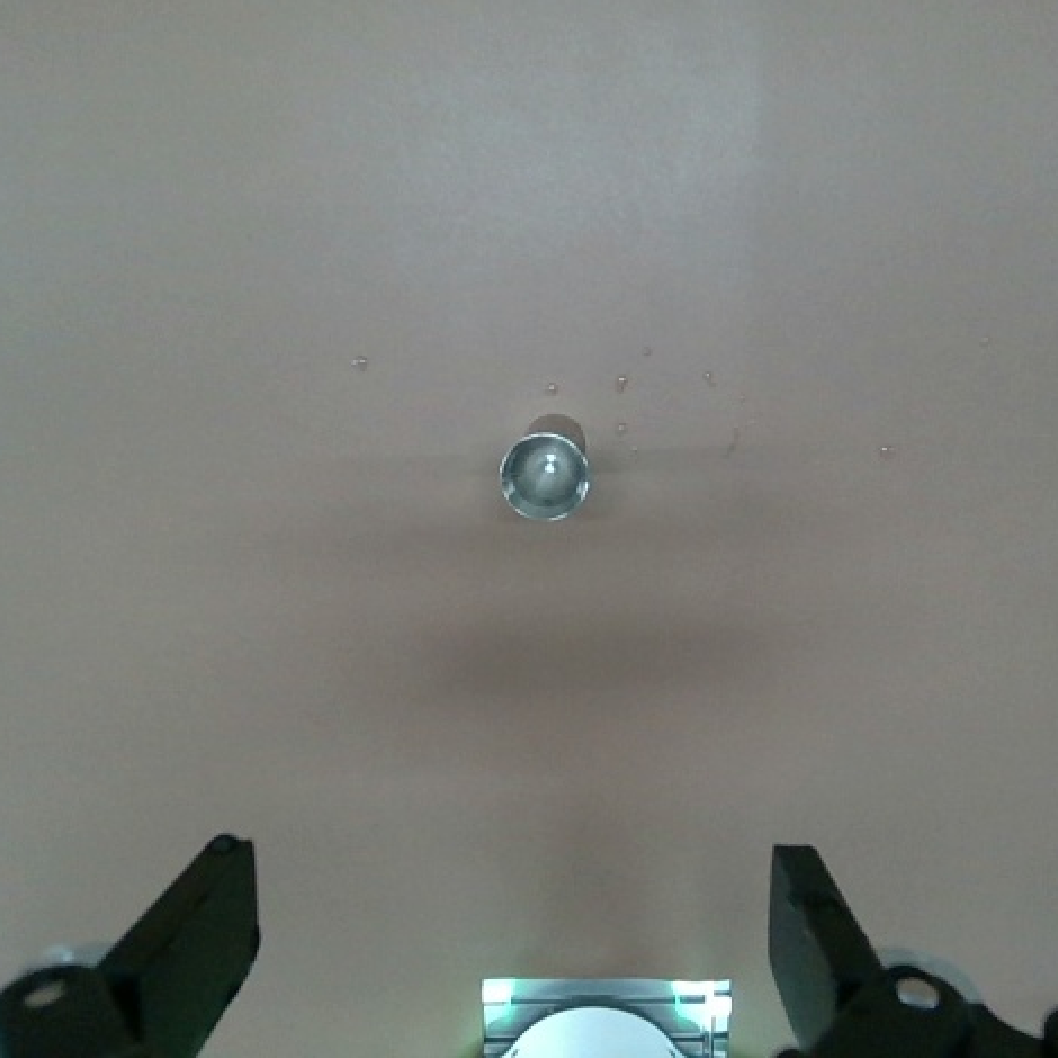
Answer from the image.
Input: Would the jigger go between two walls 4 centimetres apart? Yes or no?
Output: No.
